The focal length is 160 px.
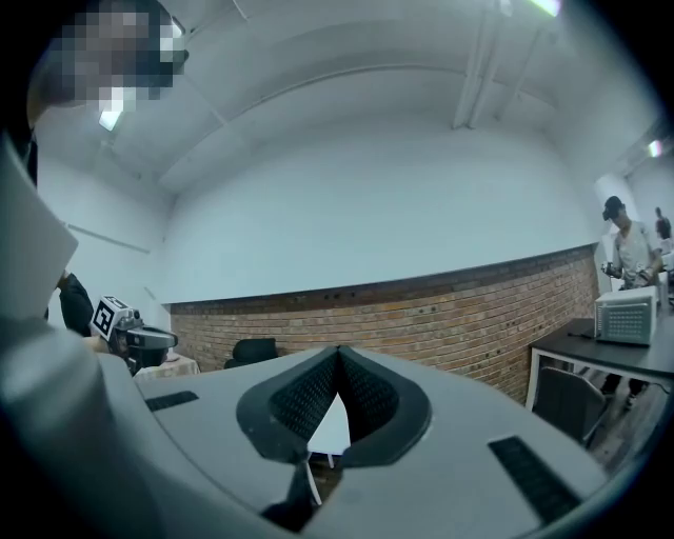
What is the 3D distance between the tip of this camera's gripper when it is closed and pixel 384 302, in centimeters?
102.1

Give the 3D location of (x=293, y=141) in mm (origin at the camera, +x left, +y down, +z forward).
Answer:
(464, -1338, 1382)

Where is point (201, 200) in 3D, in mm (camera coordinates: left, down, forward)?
(1747, -877, 1589)

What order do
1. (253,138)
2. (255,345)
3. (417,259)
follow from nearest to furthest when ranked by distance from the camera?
1. (417,259)
2. (255,345)
3. (253,138)

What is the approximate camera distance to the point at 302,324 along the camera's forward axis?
45.41 inches

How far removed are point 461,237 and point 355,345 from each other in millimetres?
1027

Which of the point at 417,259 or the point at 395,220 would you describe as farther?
the point at 395,220

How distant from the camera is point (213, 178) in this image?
1.62 meters

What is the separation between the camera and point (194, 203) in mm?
1631

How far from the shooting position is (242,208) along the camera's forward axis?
134.2cm

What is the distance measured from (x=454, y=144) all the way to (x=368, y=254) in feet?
4.31

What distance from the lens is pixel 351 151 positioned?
1.20 m

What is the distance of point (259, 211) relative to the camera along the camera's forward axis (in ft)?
4.21

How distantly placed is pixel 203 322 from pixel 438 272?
87.70 inches

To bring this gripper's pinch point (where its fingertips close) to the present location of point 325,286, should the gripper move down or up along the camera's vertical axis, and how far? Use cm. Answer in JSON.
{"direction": "down", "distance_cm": 6.6}

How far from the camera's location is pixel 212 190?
1.57 m

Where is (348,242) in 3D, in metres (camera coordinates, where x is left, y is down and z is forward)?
(-0.070, -0.173, 1.046)

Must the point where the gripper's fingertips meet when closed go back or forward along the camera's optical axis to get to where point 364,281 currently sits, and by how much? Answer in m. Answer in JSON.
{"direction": "forward", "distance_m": 0.867}

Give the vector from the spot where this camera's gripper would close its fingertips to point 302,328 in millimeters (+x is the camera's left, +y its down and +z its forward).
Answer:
(255, 404, 1040)

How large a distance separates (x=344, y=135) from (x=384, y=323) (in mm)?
1678

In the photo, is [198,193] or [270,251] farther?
[198,193]

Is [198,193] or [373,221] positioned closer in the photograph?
[373,221]

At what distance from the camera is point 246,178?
1.43 metres

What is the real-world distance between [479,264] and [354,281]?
83.0 centimetres

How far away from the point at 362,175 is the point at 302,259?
2.605 ft

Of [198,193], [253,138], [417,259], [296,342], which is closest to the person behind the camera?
[417,259]

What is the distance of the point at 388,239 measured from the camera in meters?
0.99
